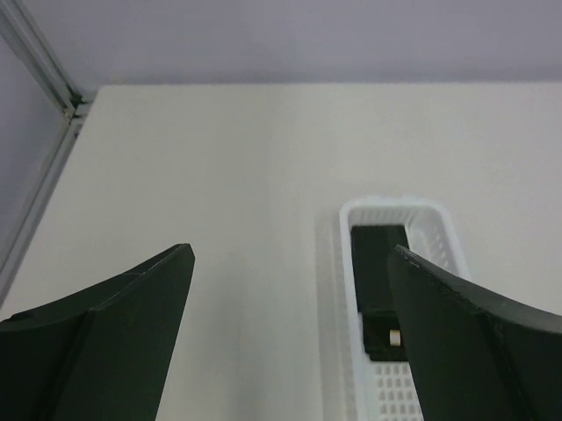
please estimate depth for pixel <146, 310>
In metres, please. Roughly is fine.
I'd estimate 0.10 metres.
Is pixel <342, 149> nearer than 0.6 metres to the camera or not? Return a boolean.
True
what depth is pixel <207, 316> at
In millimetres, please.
Roughly 317 millimetres from the viewpoint.
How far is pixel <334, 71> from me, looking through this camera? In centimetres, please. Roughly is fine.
About 50 centimetres from the camera.
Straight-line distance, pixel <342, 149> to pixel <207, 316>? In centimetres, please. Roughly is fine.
Roughly 25 centimetres in a straight line.
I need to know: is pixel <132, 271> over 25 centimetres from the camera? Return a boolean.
False
